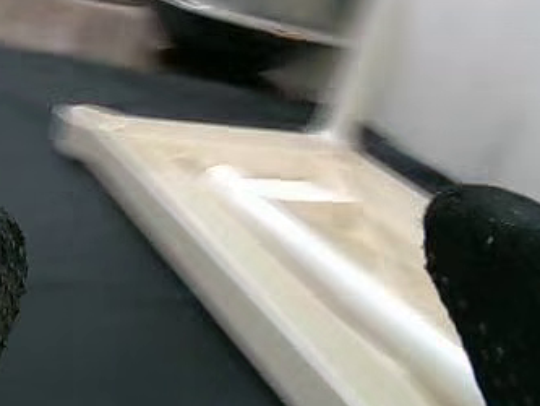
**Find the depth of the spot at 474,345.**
It's 9.4 centimetres away.

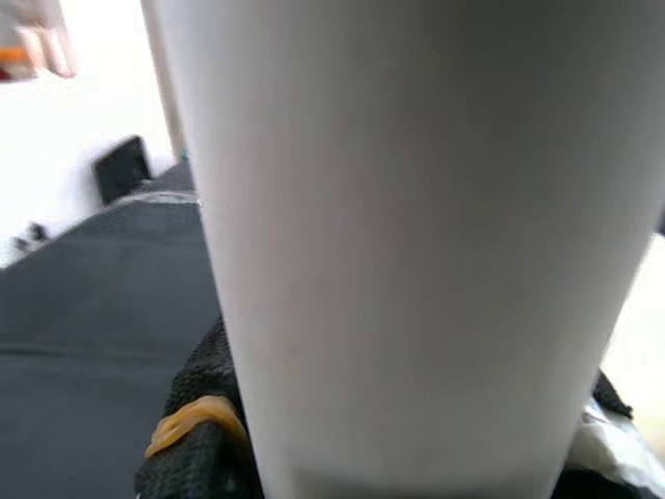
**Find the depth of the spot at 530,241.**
It's 4.2 centimetres away.

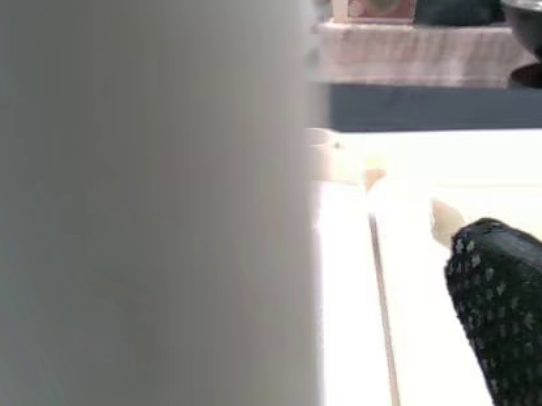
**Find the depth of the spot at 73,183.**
It's 4.3 centimetres away.

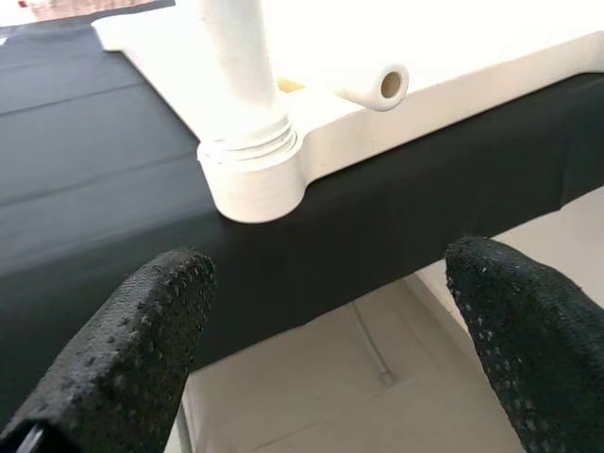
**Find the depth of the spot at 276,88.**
It's 19.7 centimetres away.

